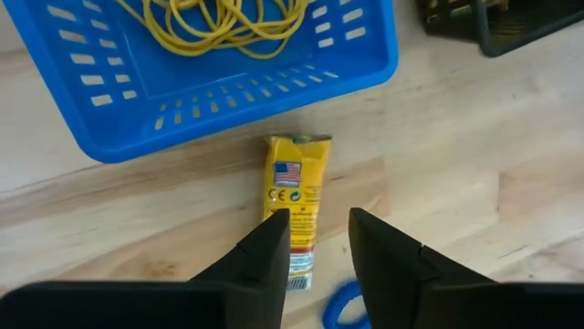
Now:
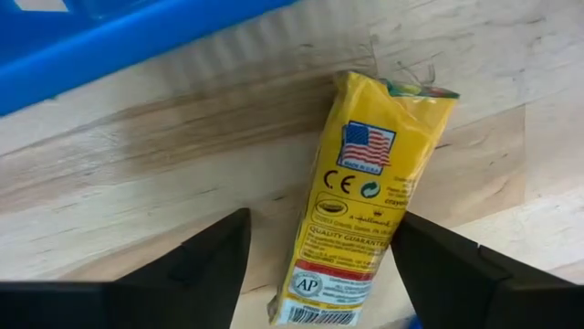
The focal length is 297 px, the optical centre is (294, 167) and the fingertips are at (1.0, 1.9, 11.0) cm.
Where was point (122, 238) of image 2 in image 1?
[132, 236]
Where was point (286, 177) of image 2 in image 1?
[243, 195]
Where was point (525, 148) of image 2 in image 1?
[387, 180]
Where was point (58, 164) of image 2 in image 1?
[98, 182]
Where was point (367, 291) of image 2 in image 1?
[310, 260]
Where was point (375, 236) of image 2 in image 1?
[305, 222]
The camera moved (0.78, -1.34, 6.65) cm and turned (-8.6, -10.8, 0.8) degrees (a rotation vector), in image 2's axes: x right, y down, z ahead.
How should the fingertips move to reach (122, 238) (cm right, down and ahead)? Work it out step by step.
Same point in image 1: (132, 236)
Lens distortion: small
Corrected for the turn = (132, 236) rotated by (8.6, 10.8, -0.8) degrees = (202, 188)
Parallax in x = 202 - 122 = 80 px
Pixels from centre = 202 - 294 = -92 px
Depth = (focal length * move right - pixels from centre * move ahead) / parallax = (297 * 0.78 - (-92) * 6.65) / 80 = (231.66 - (-611.8)) / 80 = 843.46 / 80 = 10.5 cm
Right of the camera = (x - centre x) * depth / focal length = (122 - 294) * 10.5 / 297 = -6.1 cm
Down from the camera = (y - centre y) * depth / focal length = (238 - 167) * 10.5 / 297 = 2.5 cm
Offset = (right, down, depth) - fingertips = (-6.1, 2.5, 10.5) - (1.0, 1.9, 11.0) = (-7.1, 0.6, -0.5) cm
Would closing now pinch that exact spot? no
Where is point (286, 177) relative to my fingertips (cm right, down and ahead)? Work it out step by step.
Same point in image 1: (243, 195)
Lens distortion: small
Corrected for the turn = (243, 195) rotated by (8.6, 10.8, -0.8) degrees = (300, 150)
Parallax in y = 150 - 177 = -27 px
Pixels from centre = 150 - 167 = -17 px
Depth = (focal length * move down - pixels from centre * move ahead) / parallax = (297 * (-1.34) - (-17) * 6.65) / (-27) = (-397.98 - (-113.05)) / (-27) = -284.93 / (-27) = 10.6 cm
Right of the camera = (x - centre x) * depth / focal length = (286 - 294) * 10.6 / 297 = -0.3 cm
Down from the camera = (y - centre y) * depth / focal length = (177 - 167) * 10.6 / 297 = 0.4 cm
Offset = (right, down, depth) - fingertips = (-0.3, 0.4, 10.6) - (1.0, 1.9, 11.0) = (-1.3, -1.5, -0.4) cm
Would closing now pinch that exact spot? maybe
